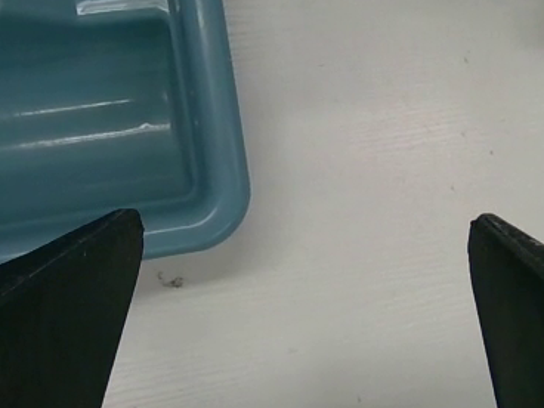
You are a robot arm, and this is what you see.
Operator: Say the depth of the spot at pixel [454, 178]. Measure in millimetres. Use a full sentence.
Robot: The camera sees the spot at pixel [454, 178] at a depth of 395mm.
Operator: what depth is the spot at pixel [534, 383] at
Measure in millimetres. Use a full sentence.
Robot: The spot at pixel [534, 383] lies at roughly 102mm from the camera.
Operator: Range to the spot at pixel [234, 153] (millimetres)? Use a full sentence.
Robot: The z-distance from the camera to the spot at pixel [234, 153] is 284mm.
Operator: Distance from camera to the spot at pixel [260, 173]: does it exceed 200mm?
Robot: Yep
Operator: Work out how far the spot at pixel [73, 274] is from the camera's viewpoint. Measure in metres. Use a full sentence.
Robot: In this image, the depth of the spot at pixel [73, 274] is roughly 0.116m.
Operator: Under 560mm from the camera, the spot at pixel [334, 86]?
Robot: Yep
